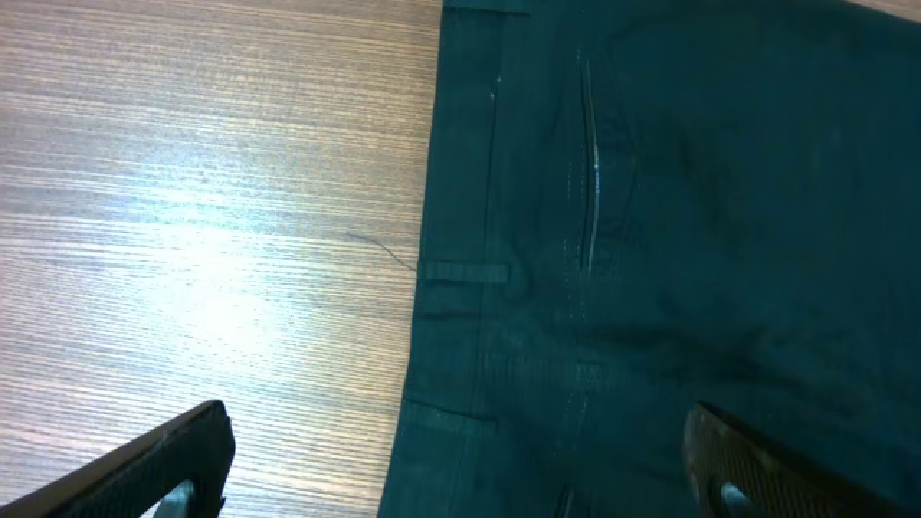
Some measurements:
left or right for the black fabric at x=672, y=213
right

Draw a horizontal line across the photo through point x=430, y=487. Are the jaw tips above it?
yes

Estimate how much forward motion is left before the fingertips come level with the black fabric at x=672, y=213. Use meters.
0.182 m

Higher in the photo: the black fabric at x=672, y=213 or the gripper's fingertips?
the black fabric at x=672, y=213

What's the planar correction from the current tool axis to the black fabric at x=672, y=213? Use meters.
right by 0.122 m; down by 0.022 m

